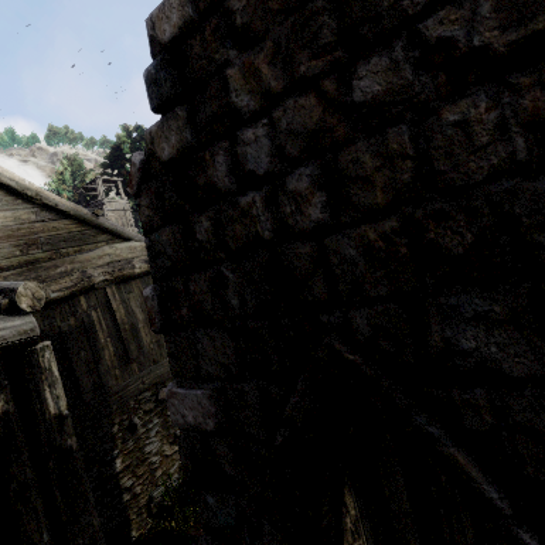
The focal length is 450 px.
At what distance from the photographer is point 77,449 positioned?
22.3 ft

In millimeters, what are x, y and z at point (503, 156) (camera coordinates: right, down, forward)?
(951, -483, 1795)

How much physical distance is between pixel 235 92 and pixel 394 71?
3.87 feet

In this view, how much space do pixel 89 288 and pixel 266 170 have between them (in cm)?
795

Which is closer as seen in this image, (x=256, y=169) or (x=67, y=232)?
(x=256, y=169)

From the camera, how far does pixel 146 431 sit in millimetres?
10320

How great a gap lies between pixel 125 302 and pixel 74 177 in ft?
155

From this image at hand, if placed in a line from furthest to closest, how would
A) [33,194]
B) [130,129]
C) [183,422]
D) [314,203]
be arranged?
[130,129]
[33,194]
[183,422]
[314,203]

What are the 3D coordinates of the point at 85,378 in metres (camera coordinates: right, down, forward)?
(-3.65, 2.00, 9.34)

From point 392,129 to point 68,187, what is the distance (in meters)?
55.5

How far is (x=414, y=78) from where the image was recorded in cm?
199

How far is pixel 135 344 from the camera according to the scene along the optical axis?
10285mm

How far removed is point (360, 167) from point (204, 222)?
142 centimetres

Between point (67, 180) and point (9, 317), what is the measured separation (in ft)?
168

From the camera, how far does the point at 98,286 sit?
390 inches

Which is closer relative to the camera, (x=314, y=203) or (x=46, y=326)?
(x=314, y=203)

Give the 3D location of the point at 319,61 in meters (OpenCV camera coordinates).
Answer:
(0.26, -1.17, 2.35)

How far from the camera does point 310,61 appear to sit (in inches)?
93.9

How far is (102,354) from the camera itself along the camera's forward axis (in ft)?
32.0

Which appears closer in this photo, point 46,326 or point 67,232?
point 46,326

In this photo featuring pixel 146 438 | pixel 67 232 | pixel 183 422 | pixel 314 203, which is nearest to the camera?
pixel 314 203

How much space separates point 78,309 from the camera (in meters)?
9.54

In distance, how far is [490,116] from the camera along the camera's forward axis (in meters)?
1.80
